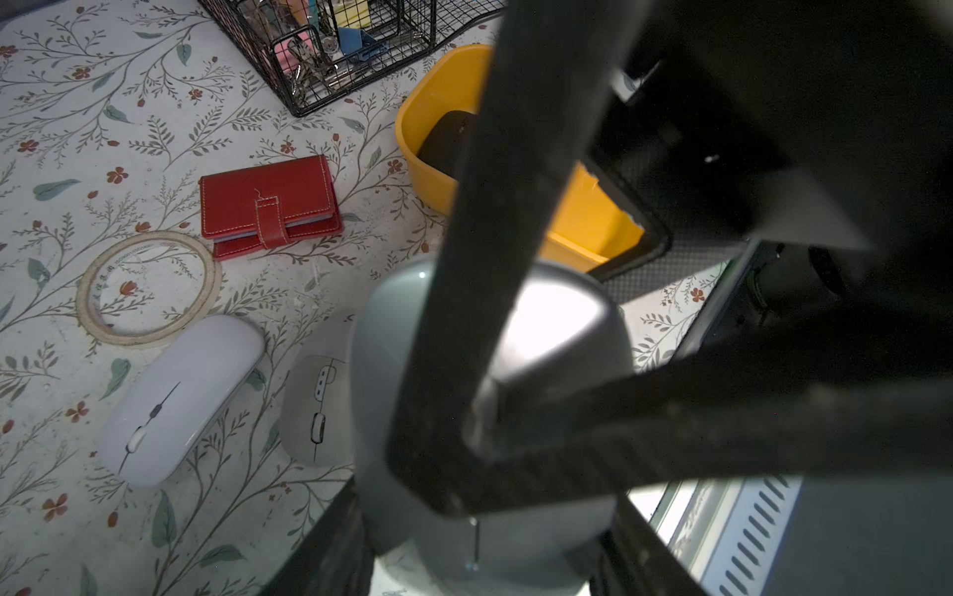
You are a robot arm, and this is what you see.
I need the width of the white mouse at [176, 398]. In cm, please. No need to be exact. Roughly 6cm.
What is the distance between the camera and the white mouse at [176, 398]? In cm, please. No need to be exact. Roughly 22cm.
Depth estimate for the grey mouse at [315, 408], please. In cm, please. No need to be exact. Roughly 22cm.
